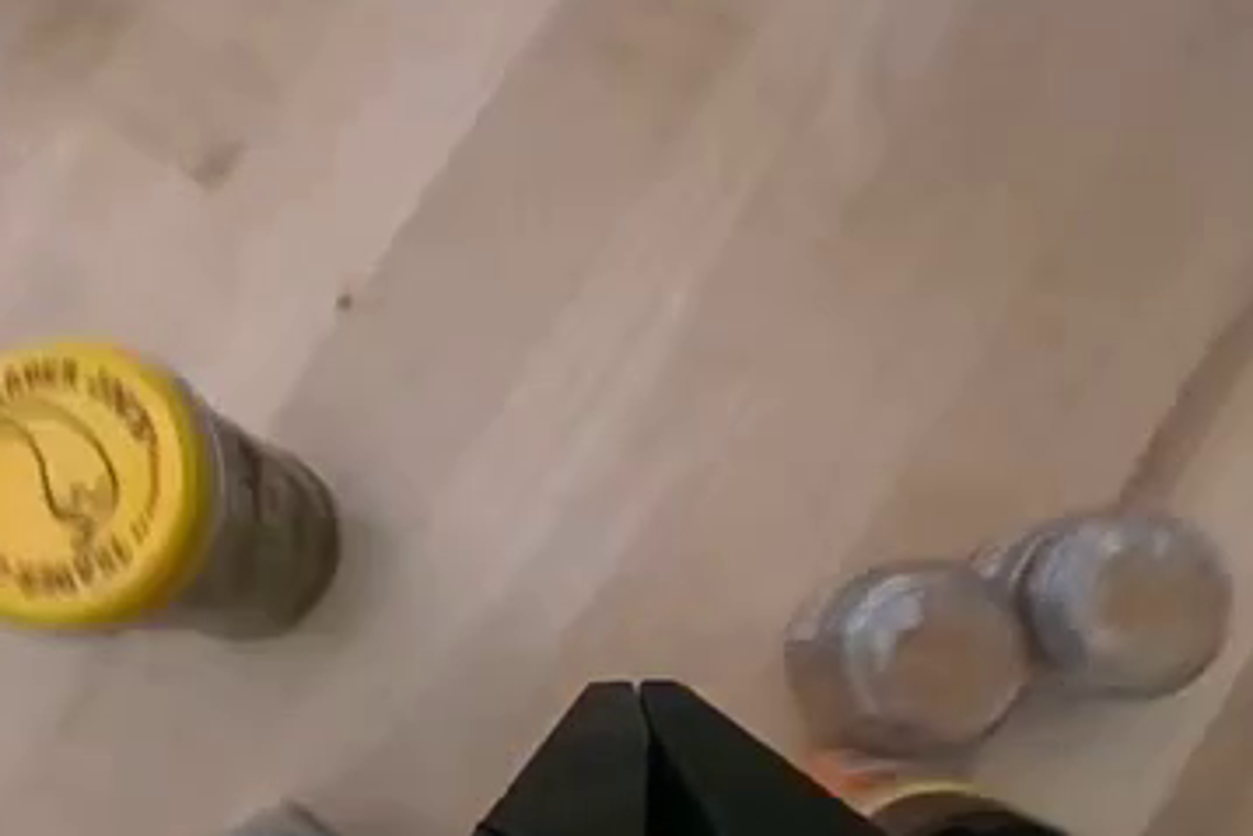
1. Which horizontal direction does the grey-lidded jar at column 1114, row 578 take toward the yellow lid in this image, right or left?
left
2. Is the grey-lidded jar too wide to go between the gripper's fingers at their full opening of 2 centimeters? Answer yes or no.
yes
3. Relative to the yellow lid, is the grey-lidded jar up or down in the image?
down
